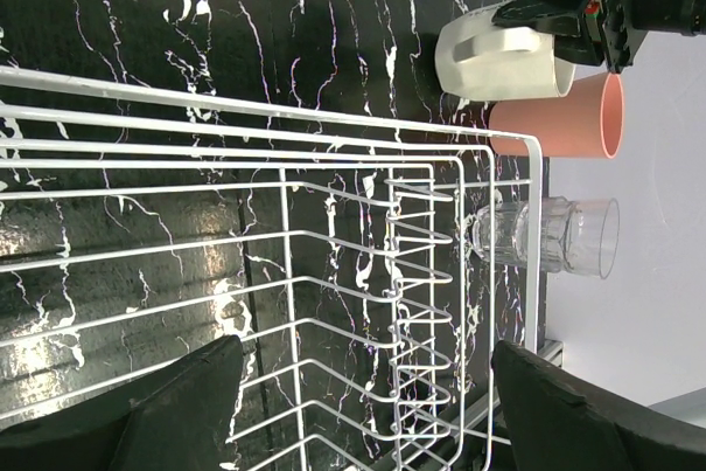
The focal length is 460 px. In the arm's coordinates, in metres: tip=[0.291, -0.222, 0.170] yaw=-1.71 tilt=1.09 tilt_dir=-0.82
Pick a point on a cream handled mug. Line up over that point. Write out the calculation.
Cream handled mug: at (486, 63)
Going straight down, the gripper lands at: (149, 296)
Offset right in the image ≈ 0.256 m
Offset up in the image ≈ 0.181 m
Image right, in the arm's axes = (cos(yaw), sin(yaw)) = (cos(-1.71), sin(-1.71)) = (-0.139, -0.990)
Image up, in the arm's axes = (-sin(yaw), cos(yaw)) = (0.990, -0.139)
Move = offset right · image right + offset up · image up = 0.256 · (-0.139, -0.990) + 0.181 · (0.990, -0.139) = (0.144, -0.279) m
Goal = tip + move = (0.291, -0.222) + (0.144, -0.279) = (0.435, -0.501) m
Length of the move = √(0.144² + (-0.279)²) = 0.314 m
Lined up to begin with (within 0.02 m)? 0.314 ≥ 0.02, so no
